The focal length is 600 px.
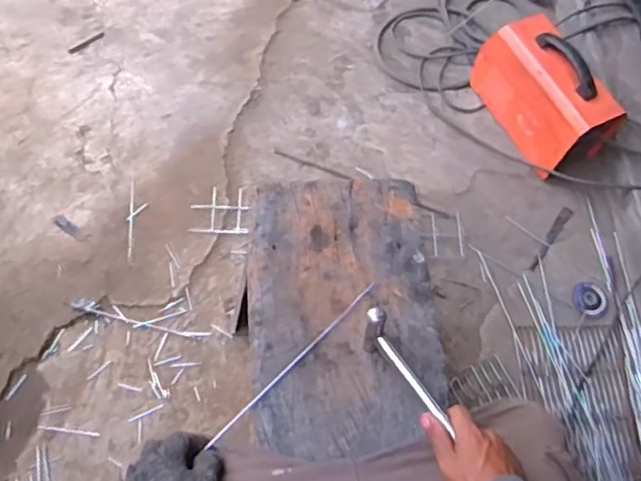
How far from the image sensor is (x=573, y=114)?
1247mm

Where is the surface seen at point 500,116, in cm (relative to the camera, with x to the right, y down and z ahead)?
(43.6, -29.9, 143.9)

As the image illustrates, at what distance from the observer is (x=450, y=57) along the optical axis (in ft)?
5.130

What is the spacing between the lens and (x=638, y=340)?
1219mm

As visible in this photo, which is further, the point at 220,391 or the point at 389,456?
the point at 220,391

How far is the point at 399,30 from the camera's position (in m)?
1.594

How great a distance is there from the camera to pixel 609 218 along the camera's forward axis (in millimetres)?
1336

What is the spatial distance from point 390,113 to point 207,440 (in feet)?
3.219

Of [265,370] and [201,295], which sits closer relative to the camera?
[265,370]

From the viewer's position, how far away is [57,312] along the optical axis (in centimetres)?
121.7

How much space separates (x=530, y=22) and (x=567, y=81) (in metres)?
0.196

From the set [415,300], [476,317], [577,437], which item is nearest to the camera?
[415,300]

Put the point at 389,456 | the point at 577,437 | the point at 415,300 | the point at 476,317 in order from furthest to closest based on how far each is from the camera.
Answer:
the point at 476,317 > the point at 577,437 > the point at 415,300 > the point at 389,456

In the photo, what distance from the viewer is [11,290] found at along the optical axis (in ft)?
4.035

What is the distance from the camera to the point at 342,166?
1.369 meters

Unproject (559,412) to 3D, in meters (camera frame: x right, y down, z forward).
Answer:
(0.464, 0.333, 1.149)

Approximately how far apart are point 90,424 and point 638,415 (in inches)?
40.87

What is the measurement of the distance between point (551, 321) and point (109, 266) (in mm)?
927

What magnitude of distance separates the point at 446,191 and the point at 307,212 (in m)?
0.573

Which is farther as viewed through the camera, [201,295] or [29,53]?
[29,53]

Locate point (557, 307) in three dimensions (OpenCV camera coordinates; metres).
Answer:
(0.501, 0.141, 1.250)

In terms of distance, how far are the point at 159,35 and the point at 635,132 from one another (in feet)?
3.886

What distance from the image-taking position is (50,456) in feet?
3.581
